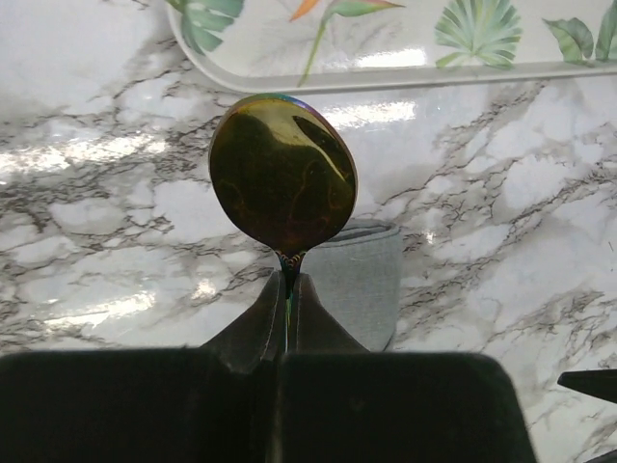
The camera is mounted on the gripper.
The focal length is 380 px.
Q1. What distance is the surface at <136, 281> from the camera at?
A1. 24.4 cm

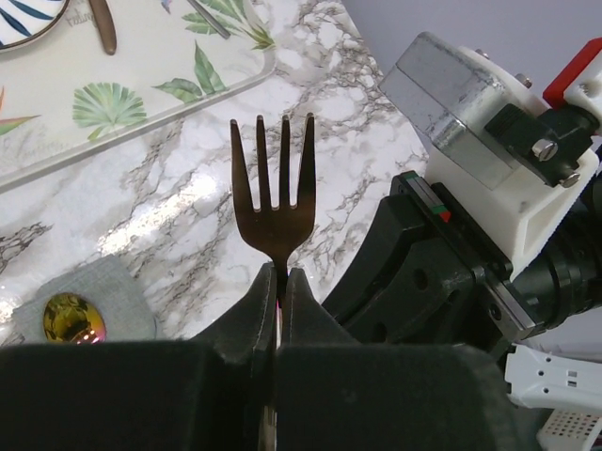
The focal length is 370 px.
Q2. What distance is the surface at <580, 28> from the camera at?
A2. 46.8 cm

